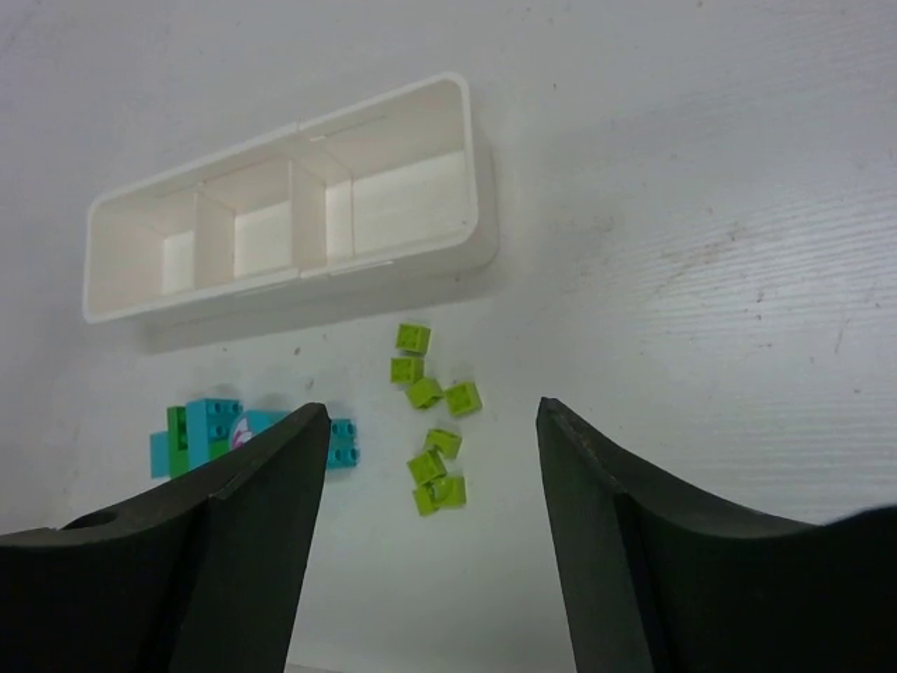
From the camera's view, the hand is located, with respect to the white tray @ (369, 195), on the right.
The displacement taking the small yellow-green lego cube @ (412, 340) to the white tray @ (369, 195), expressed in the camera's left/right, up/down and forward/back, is 33 millimeters left, 99 millimeters up and 39 millimeters forward.
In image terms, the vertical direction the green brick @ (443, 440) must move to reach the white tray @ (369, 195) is up.
